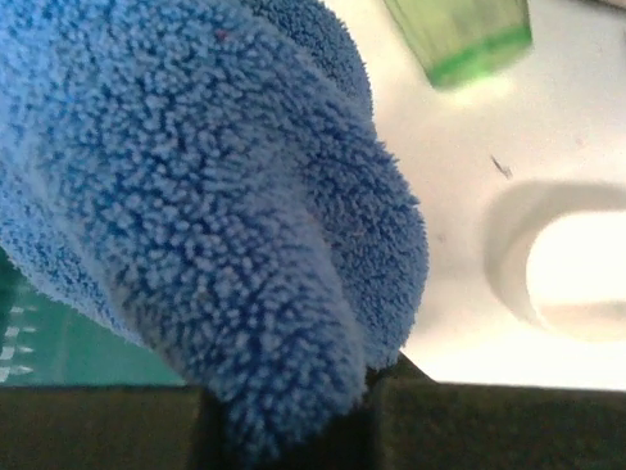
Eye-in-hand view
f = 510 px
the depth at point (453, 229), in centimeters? That's 31.9 cm.
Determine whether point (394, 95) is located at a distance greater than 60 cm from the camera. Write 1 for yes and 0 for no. 0
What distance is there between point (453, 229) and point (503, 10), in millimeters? ~128 mm
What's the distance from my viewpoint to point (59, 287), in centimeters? The depth is 8.7 cm.
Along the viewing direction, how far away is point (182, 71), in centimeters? Point (182, 71) sits about 6.7 cm away.
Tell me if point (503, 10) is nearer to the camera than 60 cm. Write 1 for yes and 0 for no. 1
